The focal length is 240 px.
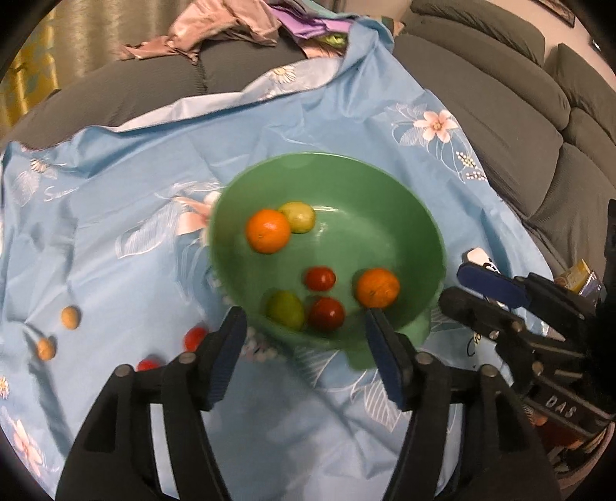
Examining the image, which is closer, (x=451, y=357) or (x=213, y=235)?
(x=213, y=235)

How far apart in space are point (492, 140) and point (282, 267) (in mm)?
643

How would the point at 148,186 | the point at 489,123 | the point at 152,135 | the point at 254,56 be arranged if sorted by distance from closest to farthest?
1. the point at 148,186
2. the point at 152,135
3. the point at 254,56
4. the point at 489,123

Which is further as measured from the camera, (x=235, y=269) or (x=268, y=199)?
(x=268, y=199)

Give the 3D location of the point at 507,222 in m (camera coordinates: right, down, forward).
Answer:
(0.432, -0.065, 0.375)

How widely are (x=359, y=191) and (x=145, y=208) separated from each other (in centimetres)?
28.4

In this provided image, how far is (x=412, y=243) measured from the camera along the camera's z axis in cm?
23.5

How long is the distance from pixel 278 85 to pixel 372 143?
0.812ft

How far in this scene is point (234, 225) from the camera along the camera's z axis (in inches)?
8.49

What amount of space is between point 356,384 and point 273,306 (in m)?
0.10

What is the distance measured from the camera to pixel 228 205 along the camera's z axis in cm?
20.1

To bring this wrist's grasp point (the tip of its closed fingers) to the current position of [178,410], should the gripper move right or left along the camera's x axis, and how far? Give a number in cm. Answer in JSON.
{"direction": "left", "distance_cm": 3.6}

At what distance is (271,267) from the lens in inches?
9.45

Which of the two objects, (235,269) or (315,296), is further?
(315,296)

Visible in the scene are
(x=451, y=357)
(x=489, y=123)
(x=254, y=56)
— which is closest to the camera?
(x=451, y=357)

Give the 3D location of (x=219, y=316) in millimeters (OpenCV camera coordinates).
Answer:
(-78, 56, 190)

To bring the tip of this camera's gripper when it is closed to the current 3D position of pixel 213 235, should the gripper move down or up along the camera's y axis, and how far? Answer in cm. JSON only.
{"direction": "up", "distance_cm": 4.7}

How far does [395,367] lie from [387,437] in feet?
0.48

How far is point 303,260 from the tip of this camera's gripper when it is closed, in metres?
0.12

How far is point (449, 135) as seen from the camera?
1.447ft

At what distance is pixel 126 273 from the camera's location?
0.667ft

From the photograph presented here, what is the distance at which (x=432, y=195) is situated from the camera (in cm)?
37.5

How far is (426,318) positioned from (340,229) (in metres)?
0.16

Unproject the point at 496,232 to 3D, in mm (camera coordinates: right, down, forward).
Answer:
(320, -33, 309)

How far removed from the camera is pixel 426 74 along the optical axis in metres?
0.47

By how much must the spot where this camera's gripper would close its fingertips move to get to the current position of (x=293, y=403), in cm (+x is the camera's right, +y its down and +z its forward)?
(-1.1, 7.6, 1.7)

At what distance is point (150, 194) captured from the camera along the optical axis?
10.98 inches
